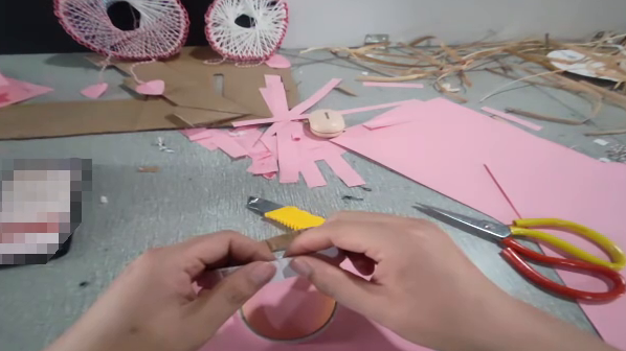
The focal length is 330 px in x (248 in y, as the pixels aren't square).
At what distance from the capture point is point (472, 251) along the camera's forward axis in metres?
0.32

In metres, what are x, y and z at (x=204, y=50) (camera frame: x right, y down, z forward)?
(-0.215, -0.328, 0.703)

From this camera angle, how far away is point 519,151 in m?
0.45

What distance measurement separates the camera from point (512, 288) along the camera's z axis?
0.28m

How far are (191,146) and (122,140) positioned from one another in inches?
3.72

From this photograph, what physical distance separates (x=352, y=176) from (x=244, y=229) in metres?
0.15

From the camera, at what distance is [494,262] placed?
0.994 ft

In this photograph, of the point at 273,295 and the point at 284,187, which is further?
the point at 284,187

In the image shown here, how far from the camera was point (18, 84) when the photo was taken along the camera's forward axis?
574 millimetres

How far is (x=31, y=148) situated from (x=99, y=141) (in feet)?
0.25

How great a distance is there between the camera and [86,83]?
0.58 metres

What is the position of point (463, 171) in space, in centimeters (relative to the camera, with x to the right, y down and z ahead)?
(18.9, -0.4, 41.1)

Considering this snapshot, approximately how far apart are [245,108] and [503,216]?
15.60 inches

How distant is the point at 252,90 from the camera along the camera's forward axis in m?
0.56

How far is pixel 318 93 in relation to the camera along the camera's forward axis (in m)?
0.57

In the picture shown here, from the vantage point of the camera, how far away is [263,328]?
0.25 m

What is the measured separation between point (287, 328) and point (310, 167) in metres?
0.24

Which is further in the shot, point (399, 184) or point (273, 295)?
point (399, 184)

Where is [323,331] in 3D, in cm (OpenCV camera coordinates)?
(0.8, 16.1, 24.3)

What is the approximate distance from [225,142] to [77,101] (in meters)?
0.28
